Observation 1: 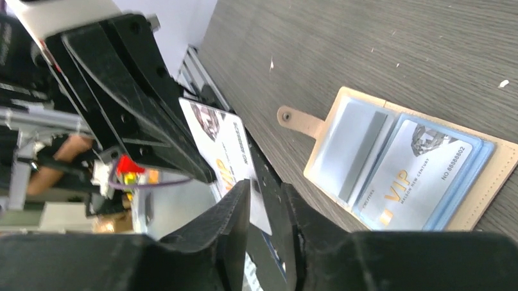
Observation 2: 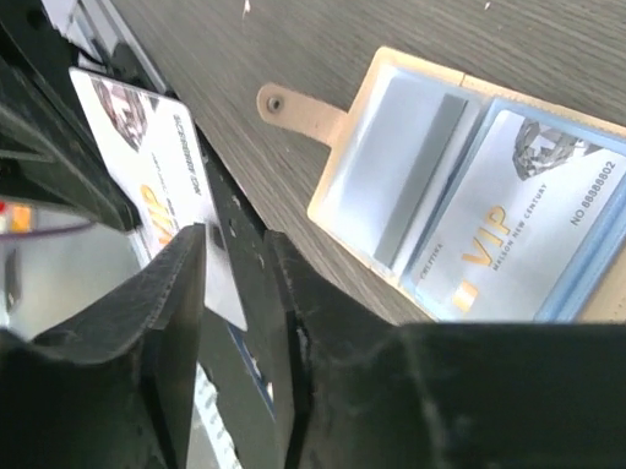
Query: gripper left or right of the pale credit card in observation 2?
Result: left
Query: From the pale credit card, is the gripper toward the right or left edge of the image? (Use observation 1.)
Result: left
